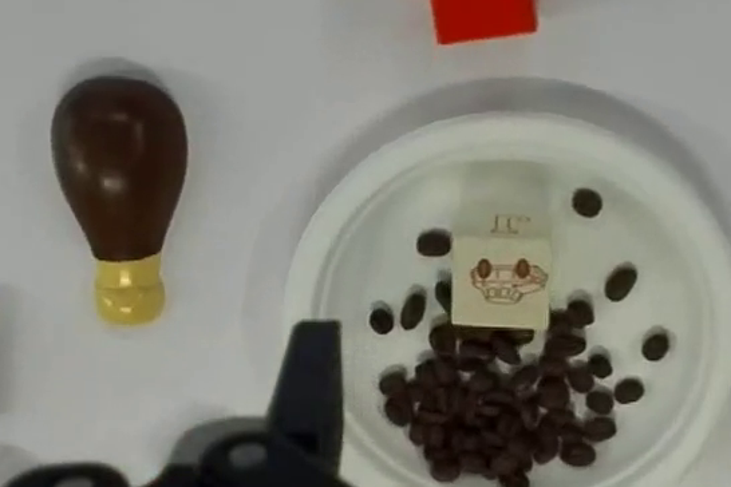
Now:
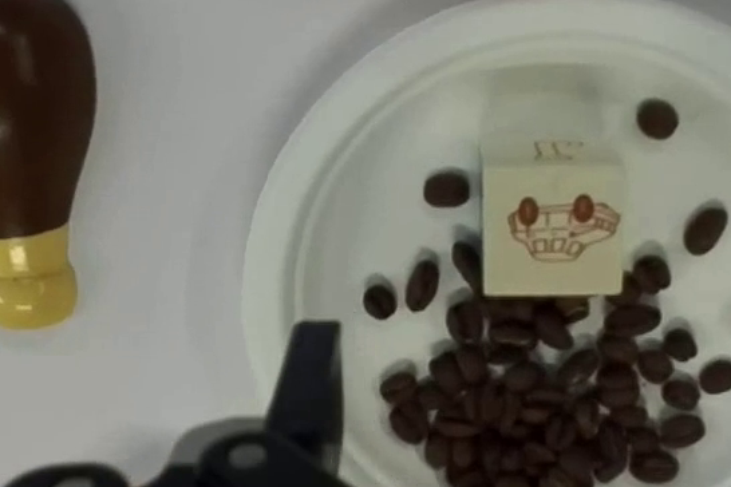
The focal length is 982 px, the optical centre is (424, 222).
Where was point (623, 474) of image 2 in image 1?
[554, 458]
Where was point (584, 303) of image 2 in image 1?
[529, 331]
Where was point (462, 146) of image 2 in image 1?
[446, 214]
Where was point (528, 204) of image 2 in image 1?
[484, 263]
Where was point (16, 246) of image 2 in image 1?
[124, 267]
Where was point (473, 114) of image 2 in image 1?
[455, 191]
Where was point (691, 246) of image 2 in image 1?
[610, 295]
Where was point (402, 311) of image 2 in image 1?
[397, 328]
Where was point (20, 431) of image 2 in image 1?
[116, 398]
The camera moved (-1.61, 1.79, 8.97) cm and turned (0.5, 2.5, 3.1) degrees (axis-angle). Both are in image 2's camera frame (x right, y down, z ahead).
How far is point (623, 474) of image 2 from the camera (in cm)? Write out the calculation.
In image 1: (554, 458)
Lens distortion: small
With the camera's turn undone = (554, 458) rotated by (-0.5, -2.5, -3.1) degrees = (524, 460)
Shift in x = 524 - 623 = -99 px
Pixels from centre = 524 - 424 = 100 px
Depth = (focal length · move right - pixels from centre · move ahead) / shift = (982 · (-1.61) - 100 · 8.97) / (-99) = (-1581.02 - 897) / (-99) = -2478.02 / (-99) = 25.0 cm
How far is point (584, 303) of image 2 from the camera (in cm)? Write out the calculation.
In image 1: (529, 331)
Lens distortion: small
With the camera's turn undone = (529, 331) rotated by (-0.5, -2.5, -3.1) degrees = (492, 335)
Shift in x = 492 - 584 = -92 px
Pixels from centre = 492 - 424 = 68 px
Depth = (focal length · move right - pixels from centre · move ahead) / shift = (982 · (-1.61) - 68 · 8.97) / (-92) = (-1581.02 - 609.96) / (-92) = -2190.98 / (-92) = 23.8 cm
